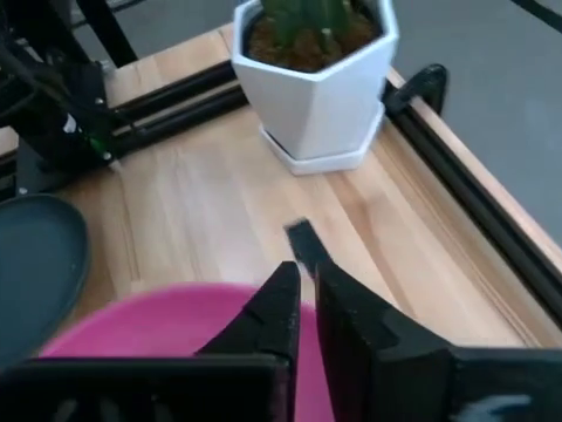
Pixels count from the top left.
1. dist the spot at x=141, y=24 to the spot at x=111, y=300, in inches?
84.1
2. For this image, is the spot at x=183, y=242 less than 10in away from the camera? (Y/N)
N
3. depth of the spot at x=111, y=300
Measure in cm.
35.7
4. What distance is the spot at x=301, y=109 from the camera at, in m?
0.305
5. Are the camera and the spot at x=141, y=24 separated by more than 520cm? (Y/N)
N
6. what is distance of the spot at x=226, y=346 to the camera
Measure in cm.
6.0
